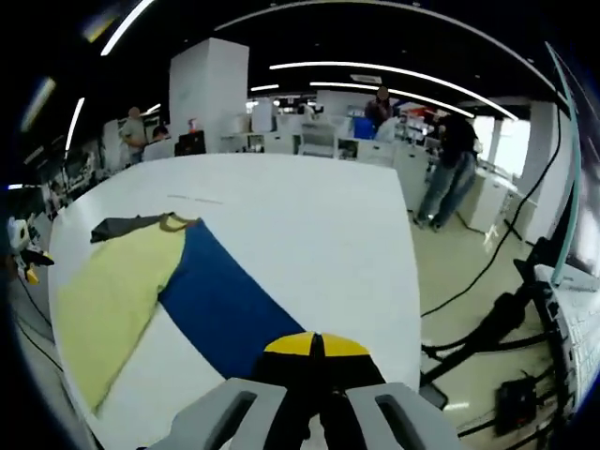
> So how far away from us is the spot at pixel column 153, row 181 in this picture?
Approx. 707mm
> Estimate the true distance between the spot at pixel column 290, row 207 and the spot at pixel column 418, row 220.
Approx. 1988mm
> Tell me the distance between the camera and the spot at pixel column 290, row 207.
Approx. 464mm
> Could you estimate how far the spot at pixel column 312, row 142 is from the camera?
Approx. 2091mm
